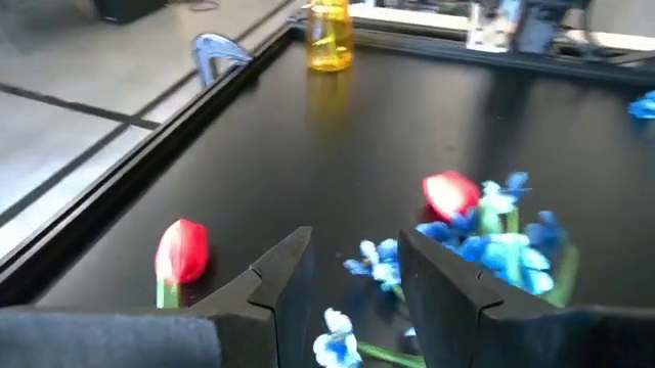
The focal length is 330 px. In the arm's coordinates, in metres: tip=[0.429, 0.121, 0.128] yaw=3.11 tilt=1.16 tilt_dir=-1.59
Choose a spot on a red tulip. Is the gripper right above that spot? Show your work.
Red tulip: pixel (182, 251)
Spot straight below the gripper: (354, 357)
Error right in the picture ~ -0.116 m
Error up in the picture ~ 0.070 m
Picture right, in the arm's axes = (cos(yaw), sin(yaw)) = (cos(3.11), sin(3.11)) = (-1.000, 0.032)
Picture up, in the arm's axes = (-sin(yaw), cos(yaw)) = (-0.032, -1.000)
Move = error right * picture right + error up * picture up = -0.116 * (-1.000, 0.032) + 0.070 * (-0.032, -1.000) = (0.114, -0.074) m
New position = tip + move = (0.429, 0.121) + (0.114, -0.074) = (0.543, 0.047) m
Distance to move = sqrt(0.114**2 + (-0.074)**2) = 0.136 m
Lined up (within 0.02 m)? 0.136 >= 0.02, so no
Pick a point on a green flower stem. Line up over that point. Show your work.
Green flower stem: pixel (167, 289)
Spot straight below the gripper: (354, 357)
Error right in the picture ~ -0.123 m
Error up in the picture ~ 0.046 m
Picture right, in the arm's axes = (cos(yaw), sin(yaw)) = (cos(3.11), sin(3.11)) = (-1.000, 0.032)
Picture up, in the arm's axes = (-sin(yaw), cos(yaw)) = (-0.032, -1.000)
Move = error right * picture right + error up * picture up = -0.123 * (-1.000, 0.032) + 0.046 * (-0.032, -1.000) = (0.122, -0.050) m
New position = tip + move = (0.429, 0.121) + (0.122, -0.050) = (0.551, 0.071) m
Distance to move = sqrt(0.122**2 + (-0.050)**2) = 0.132 m
Lined up already (within 0.02 m)? 0.132 >= 0.02, so no
